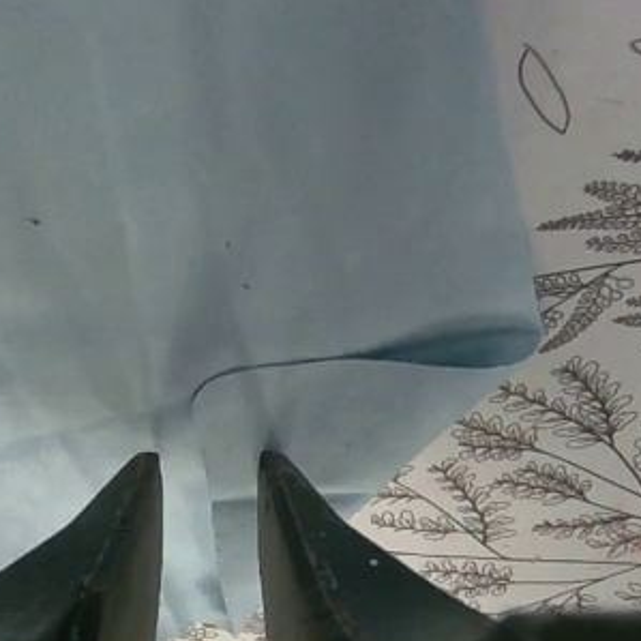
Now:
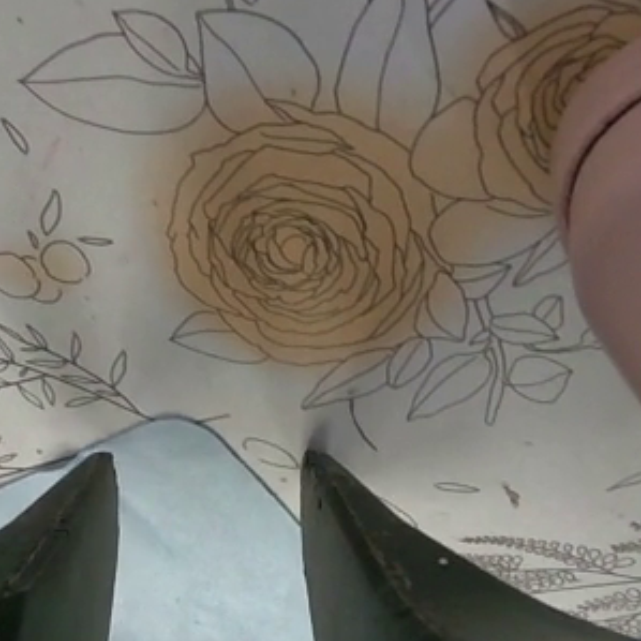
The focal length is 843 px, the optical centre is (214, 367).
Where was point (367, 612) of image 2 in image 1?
on the gripper
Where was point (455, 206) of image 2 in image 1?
out of view
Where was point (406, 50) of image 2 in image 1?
out of view
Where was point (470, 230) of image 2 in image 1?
out of view
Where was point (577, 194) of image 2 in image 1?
out of view
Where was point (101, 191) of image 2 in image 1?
out of view
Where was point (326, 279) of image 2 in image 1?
out of view
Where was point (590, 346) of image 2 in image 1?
out of view
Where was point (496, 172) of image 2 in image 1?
out of view
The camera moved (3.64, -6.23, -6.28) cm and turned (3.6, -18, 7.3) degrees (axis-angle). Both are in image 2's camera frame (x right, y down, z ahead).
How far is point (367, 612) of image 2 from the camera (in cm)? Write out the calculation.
Same point in image 1: it moves with the camera, so can't triangulate
Estimated depth ≈ 8.6 cm
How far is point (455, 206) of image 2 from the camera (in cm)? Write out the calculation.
Same point in image 1: out of view, so can't triangulate
Estimated depth ≈ 11.3 cm
